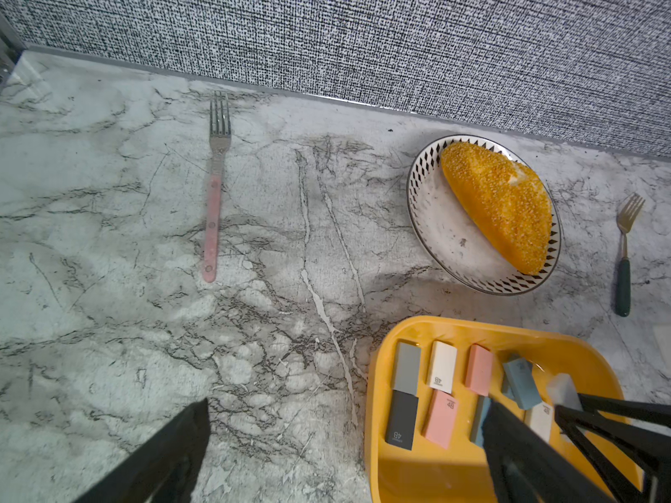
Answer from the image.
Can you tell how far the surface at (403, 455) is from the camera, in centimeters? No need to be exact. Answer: 26
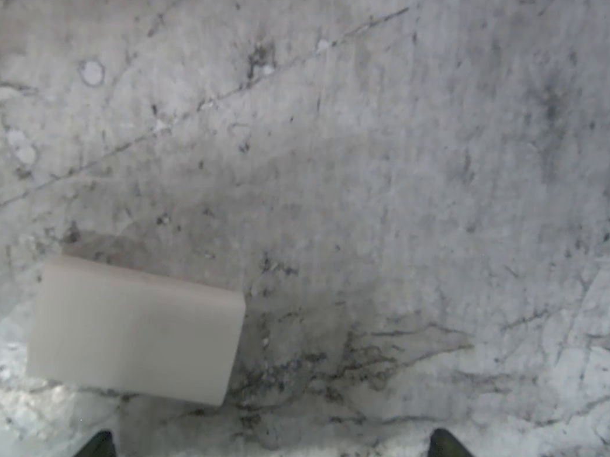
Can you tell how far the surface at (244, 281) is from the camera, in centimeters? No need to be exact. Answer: 10
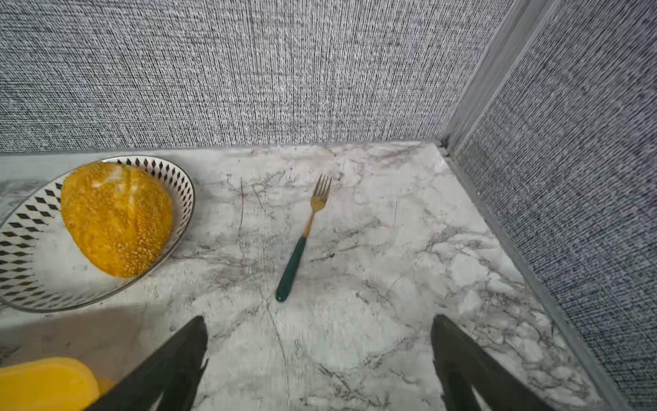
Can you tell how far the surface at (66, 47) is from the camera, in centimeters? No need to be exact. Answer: 30
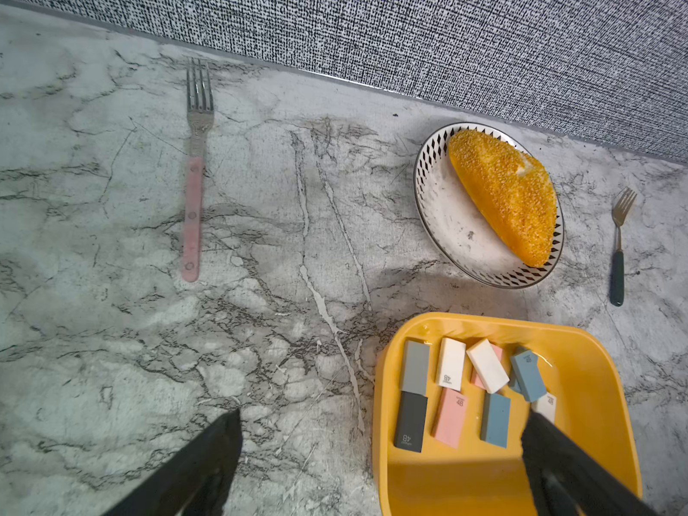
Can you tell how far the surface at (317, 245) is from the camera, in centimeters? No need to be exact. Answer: 30
